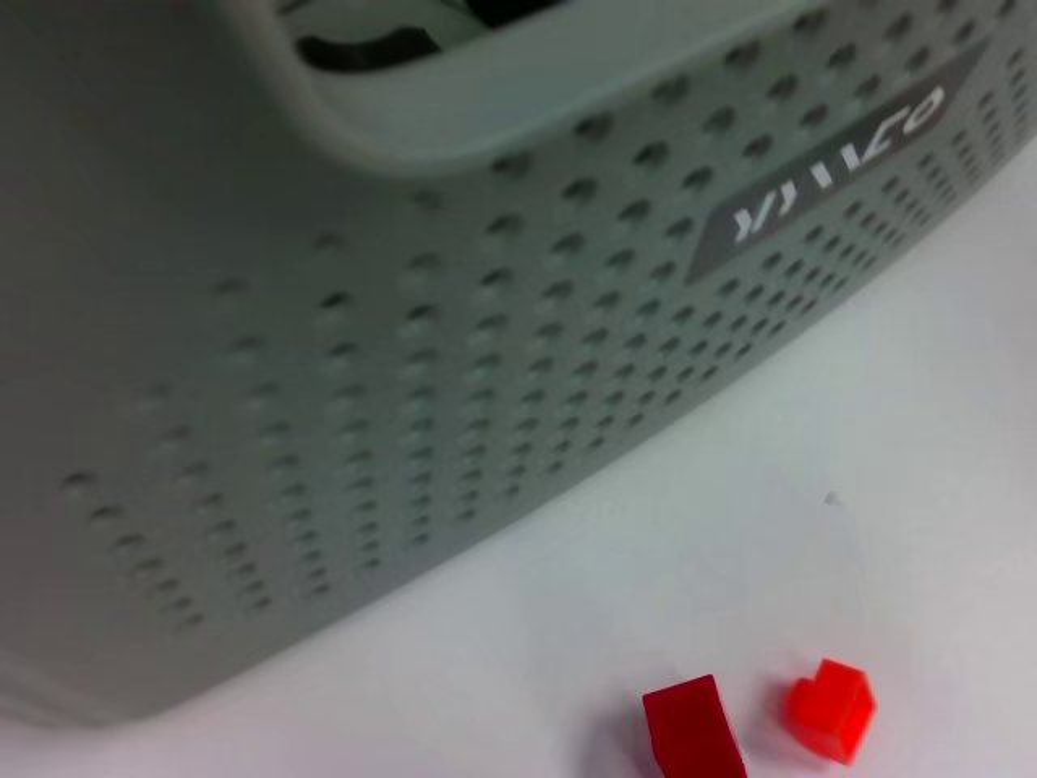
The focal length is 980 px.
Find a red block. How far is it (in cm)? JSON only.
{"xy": [830, 709], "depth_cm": 20.8}
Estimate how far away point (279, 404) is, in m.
0.110
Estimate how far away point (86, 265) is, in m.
0.074
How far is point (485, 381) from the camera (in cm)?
14.0
